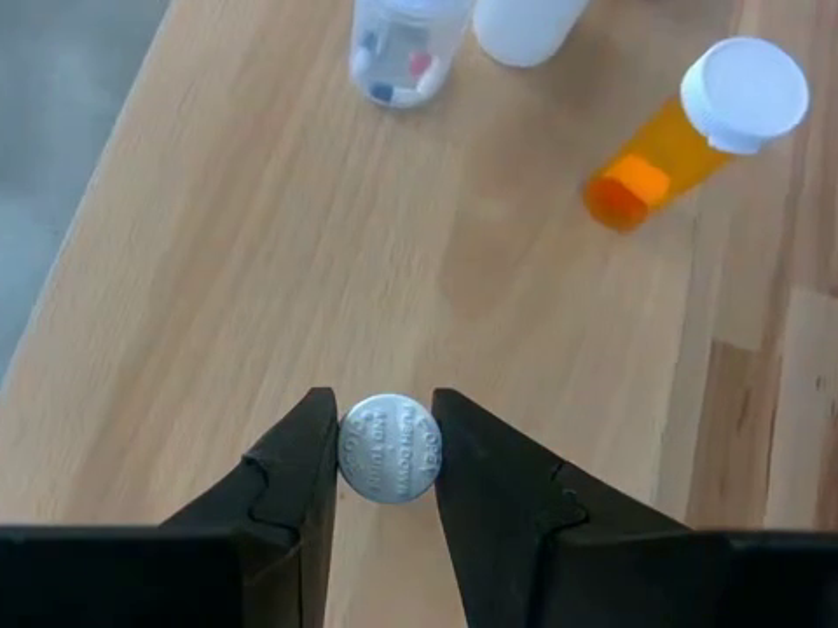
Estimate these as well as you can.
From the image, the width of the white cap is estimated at 3 cm.
